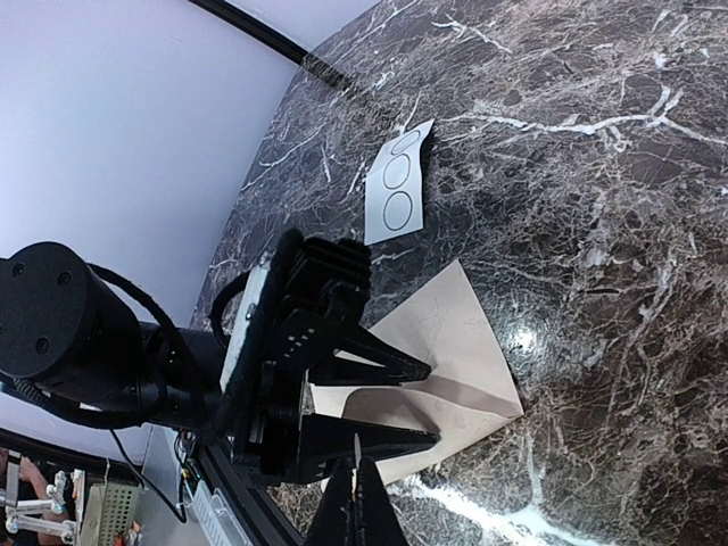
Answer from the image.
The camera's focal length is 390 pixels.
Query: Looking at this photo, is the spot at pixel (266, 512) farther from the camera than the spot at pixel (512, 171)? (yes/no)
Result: Yes.
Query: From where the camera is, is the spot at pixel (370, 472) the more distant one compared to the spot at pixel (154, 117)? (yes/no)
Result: No.
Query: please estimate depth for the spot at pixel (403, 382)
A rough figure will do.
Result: 23 cm.
